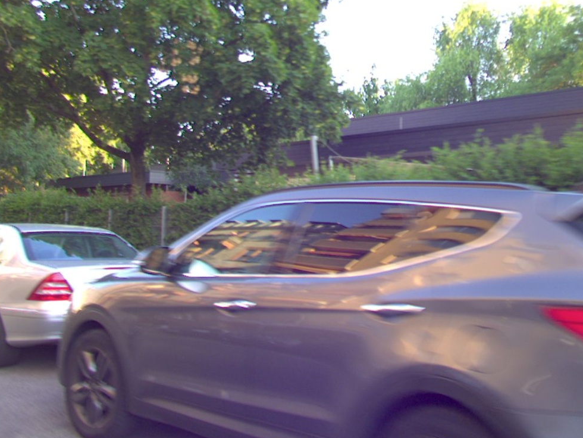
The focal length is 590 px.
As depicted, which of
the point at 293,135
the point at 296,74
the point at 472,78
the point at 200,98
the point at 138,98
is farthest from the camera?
the point at 472,78

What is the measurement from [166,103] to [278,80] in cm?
284

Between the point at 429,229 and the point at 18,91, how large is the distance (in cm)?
1572

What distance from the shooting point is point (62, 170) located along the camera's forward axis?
3010 cm

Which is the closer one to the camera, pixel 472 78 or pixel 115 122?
pixel 115 122

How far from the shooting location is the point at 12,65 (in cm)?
1375

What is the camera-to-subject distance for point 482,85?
145ft

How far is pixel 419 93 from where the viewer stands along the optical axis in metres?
45.9

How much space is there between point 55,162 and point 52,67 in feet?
59.3

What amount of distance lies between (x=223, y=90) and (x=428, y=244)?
1115 centimetres

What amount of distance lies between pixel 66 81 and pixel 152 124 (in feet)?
9.96

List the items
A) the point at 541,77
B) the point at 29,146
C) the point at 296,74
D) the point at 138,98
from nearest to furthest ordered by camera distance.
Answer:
the point at 296,74
the point at 138,98
the point at 29,146
the point at 541,77

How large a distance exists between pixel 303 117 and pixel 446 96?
38.4 metres

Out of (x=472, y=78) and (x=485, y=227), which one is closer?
(x=485, y=227)

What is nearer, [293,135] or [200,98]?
[200,98]

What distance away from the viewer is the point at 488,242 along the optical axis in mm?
2442

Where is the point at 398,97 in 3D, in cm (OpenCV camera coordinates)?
(878, -964, 4760)

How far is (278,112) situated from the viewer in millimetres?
12689

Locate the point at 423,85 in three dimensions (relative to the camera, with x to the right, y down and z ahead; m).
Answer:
(10.62, -10.40, 46.53)

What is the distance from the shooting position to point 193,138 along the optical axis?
661 inches

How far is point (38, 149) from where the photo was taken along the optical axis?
27808mm

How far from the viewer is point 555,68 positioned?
32.6 m

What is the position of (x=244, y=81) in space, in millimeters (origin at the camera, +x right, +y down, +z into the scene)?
(-868, -2513, 11226)
